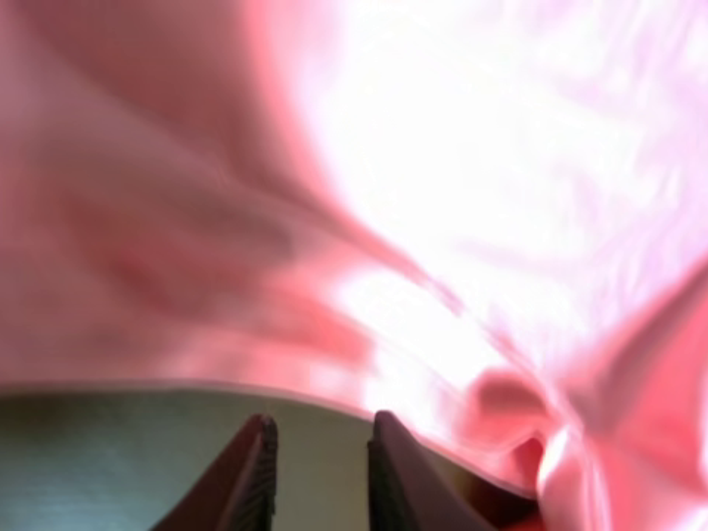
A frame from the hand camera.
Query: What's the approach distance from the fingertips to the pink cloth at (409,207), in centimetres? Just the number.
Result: 9.2
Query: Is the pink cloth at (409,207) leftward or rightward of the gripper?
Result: right
